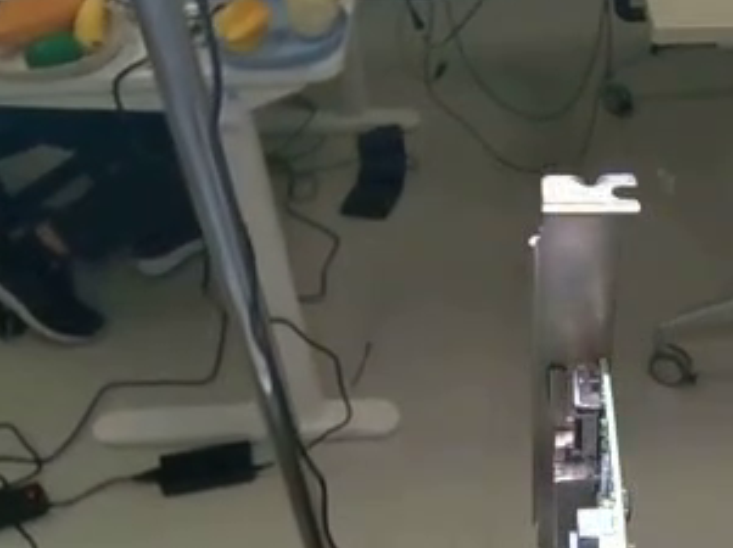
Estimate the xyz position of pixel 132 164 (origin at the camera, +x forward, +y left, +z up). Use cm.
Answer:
(188.0, 41.9, 19.4)

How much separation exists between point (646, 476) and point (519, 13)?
200.1 cm

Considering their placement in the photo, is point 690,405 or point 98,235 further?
point 98,235

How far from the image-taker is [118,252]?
2307 mm

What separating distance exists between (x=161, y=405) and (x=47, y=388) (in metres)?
0.249

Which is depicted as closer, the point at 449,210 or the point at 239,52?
the point at 239,52

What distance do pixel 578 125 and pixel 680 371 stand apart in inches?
40.06

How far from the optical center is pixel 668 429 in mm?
1697

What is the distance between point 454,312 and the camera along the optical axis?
203.9 cm

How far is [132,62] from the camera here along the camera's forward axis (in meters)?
1.371

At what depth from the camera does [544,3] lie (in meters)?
3.274

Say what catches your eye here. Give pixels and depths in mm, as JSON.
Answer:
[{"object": "slanted metal pole", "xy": [208, 186], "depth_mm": 424}]

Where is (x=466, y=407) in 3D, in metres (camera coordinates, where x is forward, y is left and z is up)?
(1.811, -0.191, -0.256)

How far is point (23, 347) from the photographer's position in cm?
211.8

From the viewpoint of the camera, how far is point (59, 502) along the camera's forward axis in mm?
1767

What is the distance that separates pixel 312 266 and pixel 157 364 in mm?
419

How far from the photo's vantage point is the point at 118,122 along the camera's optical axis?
5.968 feet

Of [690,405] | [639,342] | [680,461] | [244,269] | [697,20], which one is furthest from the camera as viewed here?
[639,342]
